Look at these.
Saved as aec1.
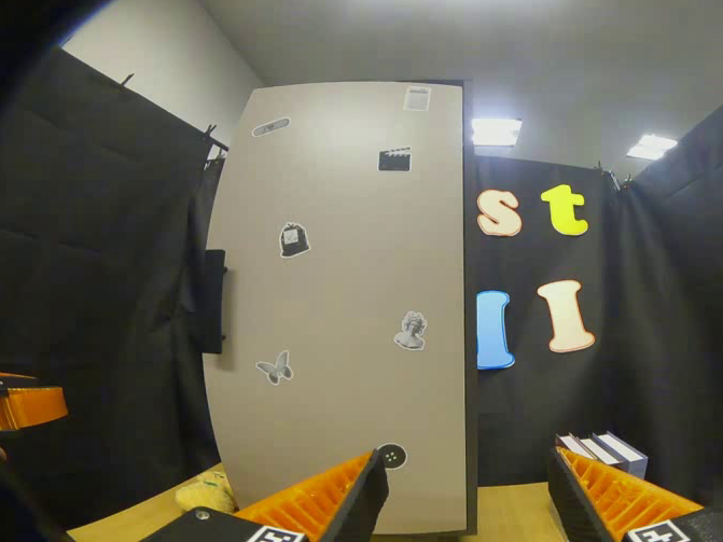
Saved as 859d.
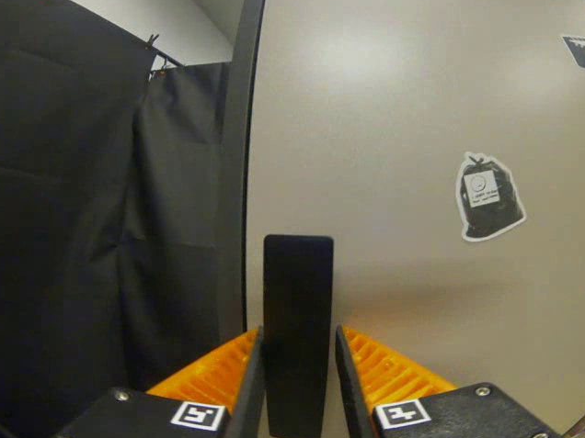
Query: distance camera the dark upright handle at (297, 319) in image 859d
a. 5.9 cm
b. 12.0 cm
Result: b
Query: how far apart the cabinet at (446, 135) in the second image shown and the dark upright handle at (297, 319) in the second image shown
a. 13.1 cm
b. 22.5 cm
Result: a
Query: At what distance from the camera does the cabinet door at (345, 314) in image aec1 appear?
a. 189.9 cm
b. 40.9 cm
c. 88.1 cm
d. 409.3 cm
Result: b
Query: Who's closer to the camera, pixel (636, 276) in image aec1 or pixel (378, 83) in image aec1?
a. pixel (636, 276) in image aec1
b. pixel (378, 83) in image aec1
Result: b
